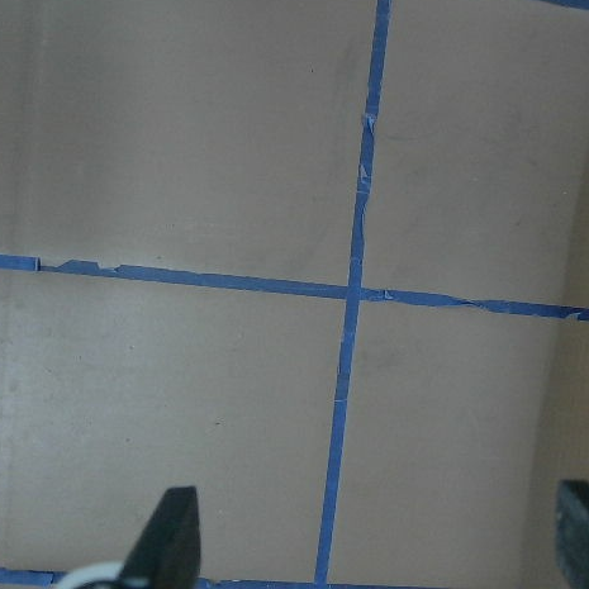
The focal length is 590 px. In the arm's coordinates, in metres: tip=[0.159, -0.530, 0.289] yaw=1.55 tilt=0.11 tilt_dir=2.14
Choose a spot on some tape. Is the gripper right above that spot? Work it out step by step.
Tape: at (324, 538)
Going straight down, the gripper lands at: (311, 350)
Gap right in the picture ≈ 0.009 m
Gap up in the picture ≈ -0.151 m
Picture right, in the arm's axes = (cos(yaw), sin(yaw)) = (cos(1.55), sin(1.55)) = (0.021, 1.000)
Picture up, in the arm's axes = (-sin(yaw), cos(yaw)) = (-1.000, 0.021)
Move = gap right × picture right + gap up × picture up = 0.009 × (0.021, 1.000) + (-0.151) × (-1.000, 0.021) = (0.151, 0.006) m
Target = tip + move = (0.159, -0.530) + (0.151, 0.006) = (0.310, -0.524) m
Distance to move = √(0.151² + 0.006²) = 0.151 m
Lined up (within 0.02 m)? 0.151 ≥ 0.02, so no
